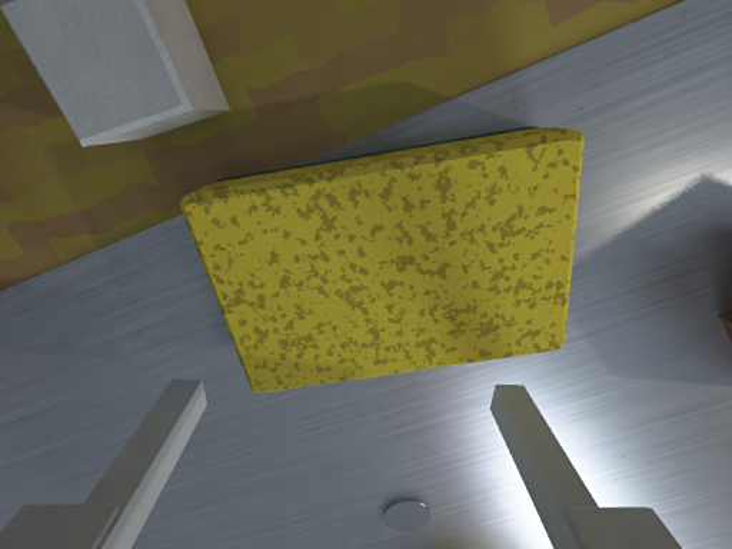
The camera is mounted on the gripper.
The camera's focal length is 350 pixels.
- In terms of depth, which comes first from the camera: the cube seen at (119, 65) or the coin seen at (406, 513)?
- The cube
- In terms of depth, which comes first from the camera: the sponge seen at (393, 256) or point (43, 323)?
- The sponge seen at (393, 256)
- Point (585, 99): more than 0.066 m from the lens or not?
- Yes
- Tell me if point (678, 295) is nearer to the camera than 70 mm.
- No
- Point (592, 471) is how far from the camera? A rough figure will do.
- 17 cm
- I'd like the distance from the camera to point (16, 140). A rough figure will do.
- 10 cm
